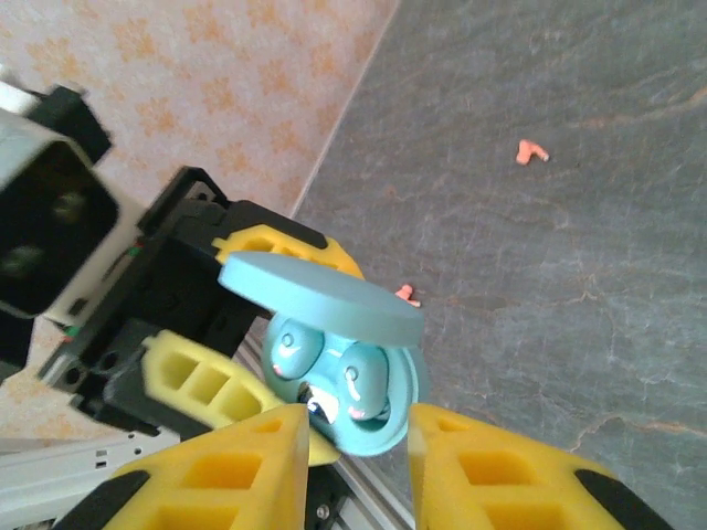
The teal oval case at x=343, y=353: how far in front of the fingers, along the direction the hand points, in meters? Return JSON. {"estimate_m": 0.035}
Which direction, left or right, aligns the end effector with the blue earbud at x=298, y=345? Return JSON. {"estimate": "left"}
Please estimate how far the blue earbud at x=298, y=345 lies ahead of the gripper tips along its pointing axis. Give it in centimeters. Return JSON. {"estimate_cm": 3.9}
